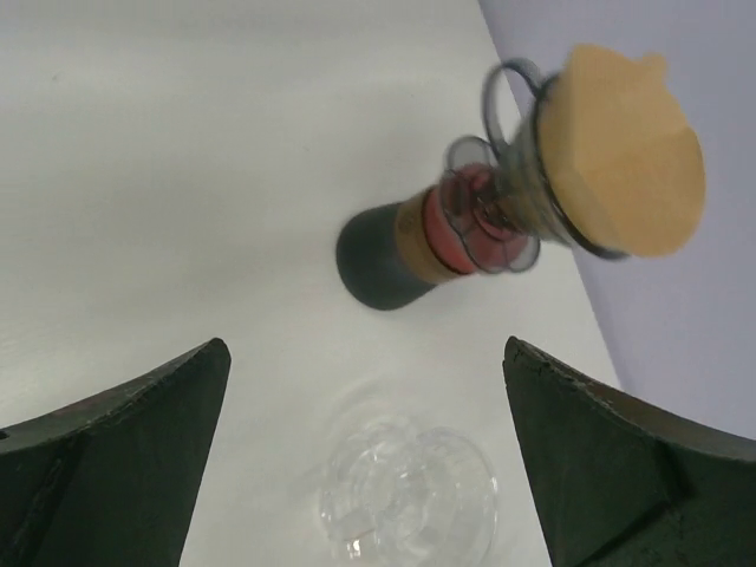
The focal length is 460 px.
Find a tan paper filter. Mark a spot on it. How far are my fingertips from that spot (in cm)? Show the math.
Where the fingertips would meet: pixel (366, 350), depth ~ 14.9 cm
Tan paper filter: pixel (620, 150), depth ~ 21.5 cm
Forward = object depth - fingertip depth = 21.5 - 14.9 = 6.6 cm
Right of the fingertips ~ 11.8 cm
Down from the fingertips ~ -8.4 cm
Distance = sqrt(forward**2 + right**2 + down**2) = sqrt(6.6**2 + 11.8**2 + (-8.4)**2) = 15.9 cm
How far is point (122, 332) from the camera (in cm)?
29.3
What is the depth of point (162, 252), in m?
0.316
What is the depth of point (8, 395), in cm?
25.6
